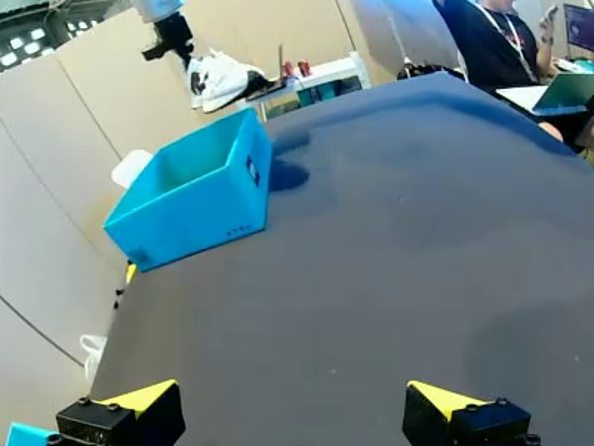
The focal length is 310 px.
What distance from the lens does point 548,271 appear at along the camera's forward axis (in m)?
0.29

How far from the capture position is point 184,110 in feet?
8.49

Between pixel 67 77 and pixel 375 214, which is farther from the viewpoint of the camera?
pixel 67 77

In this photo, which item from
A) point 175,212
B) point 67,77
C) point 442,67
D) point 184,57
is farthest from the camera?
point 67,77

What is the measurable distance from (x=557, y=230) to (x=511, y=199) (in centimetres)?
9.4

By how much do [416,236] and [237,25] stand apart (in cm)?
238.9

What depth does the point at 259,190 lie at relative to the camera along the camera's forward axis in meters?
0.61

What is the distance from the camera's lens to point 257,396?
31.5cm

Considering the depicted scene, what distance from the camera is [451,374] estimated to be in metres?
0.26

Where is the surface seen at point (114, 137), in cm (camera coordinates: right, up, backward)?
(-150.5, 77.1, -224.5)

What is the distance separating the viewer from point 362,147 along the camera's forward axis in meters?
0.68

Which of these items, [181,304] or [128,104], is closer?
[181,304]

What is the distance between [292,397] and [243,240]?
0.32m

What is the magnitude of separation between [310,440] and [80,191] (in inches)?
88.73

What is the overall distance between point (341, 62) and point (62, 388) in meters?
2.50

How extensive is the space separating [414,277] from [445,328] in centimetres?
8.3

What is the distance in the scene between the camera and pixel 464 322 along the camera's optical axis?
295 millimetres

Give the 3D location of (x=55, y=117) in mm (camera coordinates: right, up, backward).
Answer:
(-1731, 846, -1690)

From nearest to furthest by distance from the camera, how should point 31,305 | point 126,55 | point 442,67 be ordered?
point 31,305 → point 442,67 → point 126,55

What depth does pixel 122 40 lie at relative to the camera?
79.63 inches

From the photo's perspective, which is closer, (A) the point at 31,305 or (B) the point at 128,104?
(A) the point at 31,305

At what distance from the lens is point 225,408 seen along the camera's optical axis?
1.026 ft

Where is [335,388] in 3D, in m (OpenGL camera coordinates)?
(0.041, -0.171, -0.291)
